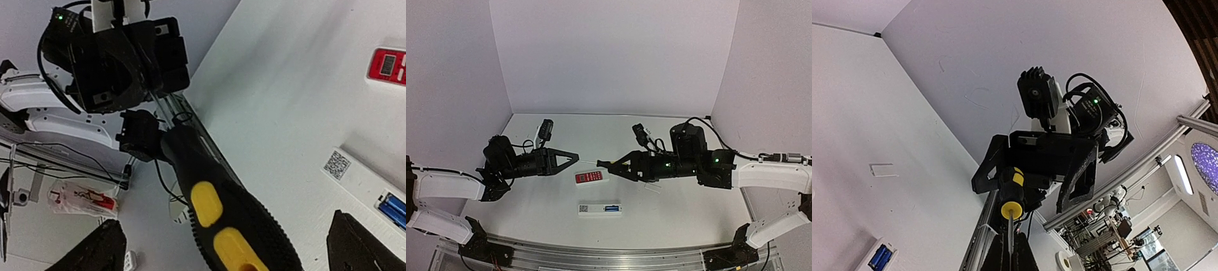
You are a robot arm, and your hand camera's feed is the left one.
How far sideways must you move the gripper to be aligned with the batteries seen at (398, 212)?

From here, 0.176 metres to the right.

